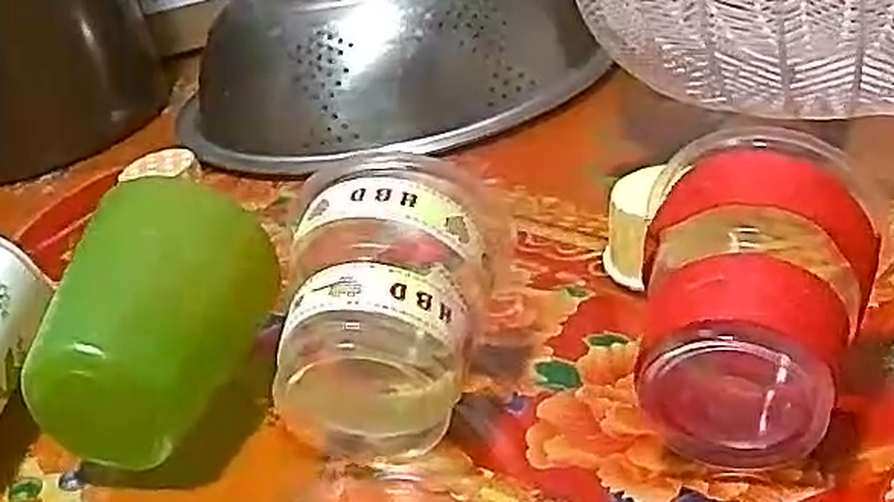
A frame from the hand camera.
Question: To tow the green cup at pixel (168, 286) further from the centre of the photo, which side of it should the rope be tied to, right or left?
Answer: Left

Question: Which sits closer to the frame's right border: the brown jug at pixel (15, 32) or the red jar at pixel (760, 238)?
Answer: The red jar

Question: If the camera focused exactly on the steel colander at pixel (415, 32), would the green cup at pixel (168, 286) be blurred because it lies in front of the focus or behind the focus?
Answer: In front of the focus

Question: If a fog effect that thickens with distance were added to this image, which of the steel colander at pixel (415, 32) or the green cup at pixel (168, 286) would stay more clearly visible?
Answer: The green cup

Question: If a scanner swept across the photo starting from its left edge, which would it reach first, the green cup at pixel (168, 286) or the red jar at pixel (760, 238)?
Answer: The green cup

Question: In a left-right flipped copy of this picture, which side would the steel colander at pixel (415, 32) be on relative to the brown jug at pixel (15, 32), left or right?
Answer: Left

